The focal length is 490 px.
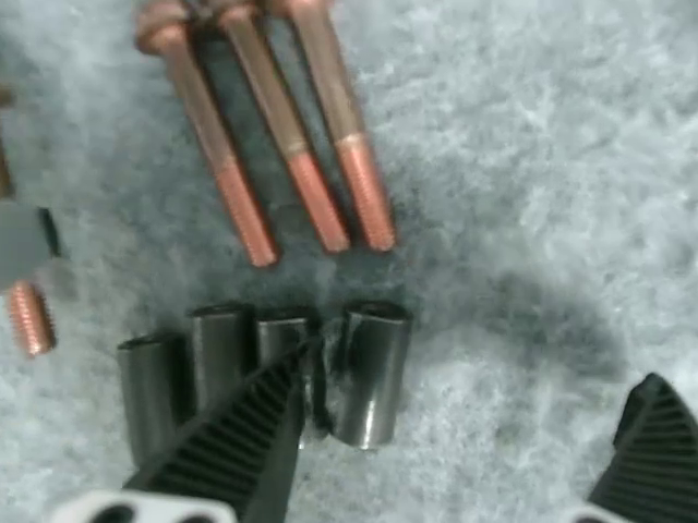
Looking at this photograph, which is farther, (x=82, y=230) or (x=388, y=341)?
(x=82, y=230)

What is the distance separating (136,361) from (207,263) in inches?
1.30

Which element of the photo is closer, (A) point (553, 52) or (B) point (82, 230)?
(A) point (553, 52)

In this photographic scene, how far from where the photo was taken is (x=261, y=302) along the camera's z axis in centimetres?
14.3

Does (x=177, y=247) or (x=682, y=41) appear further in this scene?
(x=177, y=247)

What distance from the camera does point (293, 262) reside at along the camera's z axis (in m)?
0.139

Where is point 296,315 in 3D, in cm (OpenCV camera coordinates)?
(-1.7, 1.4, 13.1)

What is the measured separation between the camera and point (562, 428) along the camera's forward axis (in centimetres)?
12.7

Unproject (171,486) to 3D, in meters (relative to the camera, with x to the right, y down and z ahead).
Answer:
(-0.029, 0.035, 0.076)

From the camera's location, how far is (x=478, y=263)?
5.03 inches

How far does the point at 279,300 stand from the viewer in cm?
14.1

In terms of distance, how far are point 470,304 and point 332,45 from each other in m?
0.074

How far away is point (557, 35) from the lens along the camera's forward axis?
119mm

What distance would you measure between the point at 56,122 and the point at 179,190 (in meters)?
0.045

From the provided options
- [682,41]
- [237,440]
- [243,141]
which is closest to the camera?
[237,440]

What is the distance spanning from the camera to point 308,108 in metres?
0.133

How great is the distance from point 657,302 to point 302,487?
0.109 meters

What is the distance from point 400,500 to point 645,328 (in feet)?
0.261

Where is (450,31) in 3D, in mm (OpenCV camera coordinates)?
(23, -58, 124)

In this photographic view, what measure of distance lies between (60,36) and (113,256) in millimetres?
67

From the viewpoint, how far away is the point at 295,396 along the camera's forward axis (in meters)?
0.107

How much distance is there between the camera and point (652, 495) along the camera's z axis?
0.081 meters

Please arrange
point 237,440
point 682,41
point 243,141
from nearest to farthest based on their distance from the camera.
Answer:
point 237,440, point 682,41, point 243,141
